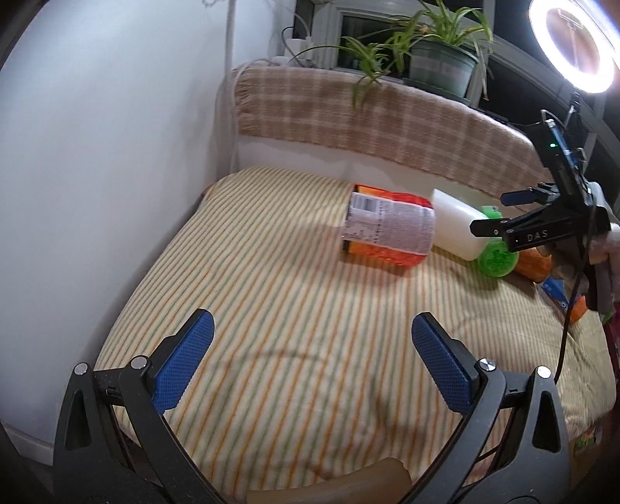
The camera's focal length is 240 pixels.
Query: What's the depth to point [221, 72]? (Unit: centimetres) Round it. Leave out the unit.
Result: 32
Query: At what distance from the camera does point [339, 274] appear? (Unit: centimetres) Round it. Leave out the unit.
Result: 26
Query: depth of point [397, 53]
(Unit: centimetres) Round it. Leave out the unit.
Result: 23
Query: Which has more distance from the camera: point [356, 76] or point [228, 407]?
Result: point [356, 76]
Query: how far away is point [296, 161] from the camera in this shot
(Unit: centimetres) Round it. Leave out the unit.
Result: 42
